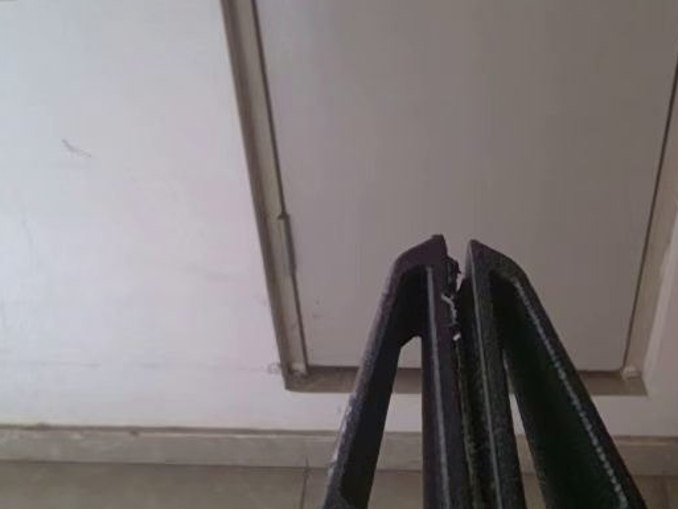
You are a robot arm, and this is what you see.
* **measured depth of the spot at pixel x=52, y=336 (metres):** 1.35
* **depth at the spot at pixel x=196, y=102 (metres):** 1.09
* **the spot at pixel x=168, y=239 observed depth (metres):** 1.22
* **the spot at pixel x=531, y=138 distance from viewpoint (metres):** 1.09
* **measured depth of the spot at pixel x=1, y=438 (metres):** 1.49
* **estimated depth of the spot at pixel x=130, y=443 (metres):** 1.46
